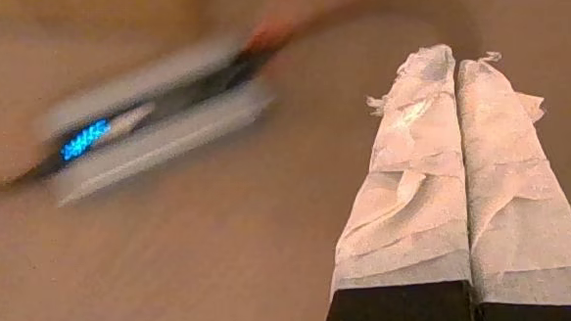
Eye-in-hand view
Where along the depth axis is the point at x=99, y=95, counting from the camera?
Close to 72.2 cm.

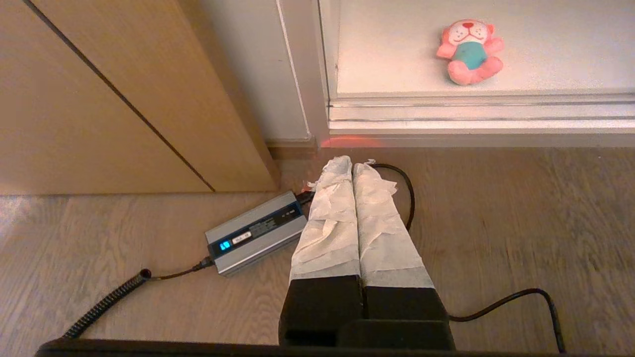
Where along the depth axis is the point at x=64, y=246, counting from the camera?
Close to 76.9 cm.

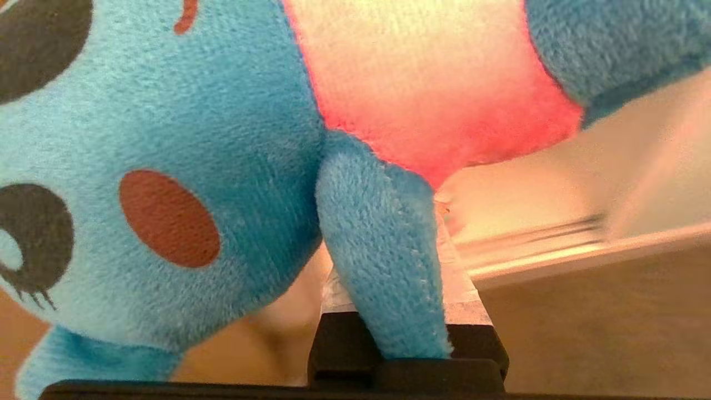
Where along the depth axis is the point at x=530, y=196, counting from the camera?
Close to 104.3 cm.

